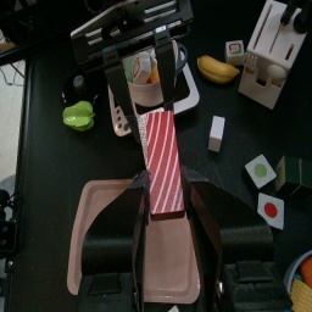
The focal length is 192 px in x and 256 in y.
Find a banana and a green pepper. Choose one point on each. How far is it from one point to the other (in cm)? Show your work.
Banana: pixel (219, 67), depth: about 43.2 cm
Green pepper: pixel (79, 116), depth: about 44.0 cm
Gap in the image plane: about 33.1 cm
Depth gap = 44.0 - 43.2 = 0.8 cm
Total distance = sqrt(gap in the image plane^2 + depth gap^2) = sqrt(33.1^2 + 0.8^2) = 33.1 cm
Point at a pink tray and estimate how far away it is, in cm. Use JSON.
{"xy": [167, 258], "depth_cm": 30.7}
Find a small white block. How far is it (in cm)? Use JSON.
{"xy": [217, 132], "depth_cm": 35.7}
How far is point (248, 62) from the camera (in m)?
0.362
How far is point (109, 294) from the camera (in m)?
0.068
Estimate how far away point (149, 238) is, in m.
0.327
